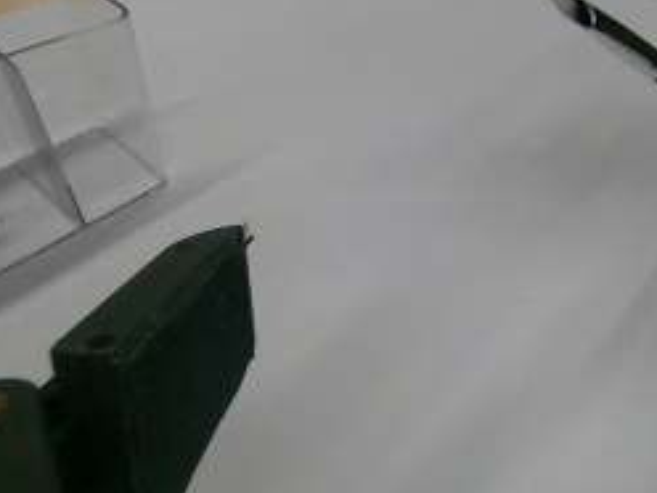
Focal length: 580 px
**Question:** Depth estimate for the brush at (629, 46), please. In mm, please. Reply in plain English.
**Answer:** It's 139 mm away.

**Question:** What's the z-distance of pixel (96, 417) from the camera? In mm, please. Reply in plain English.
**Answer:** Around 68 mm.

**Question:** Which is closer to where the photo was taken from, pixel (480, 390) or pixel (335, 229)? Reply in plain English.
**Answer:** That would be pixel (480, 390).

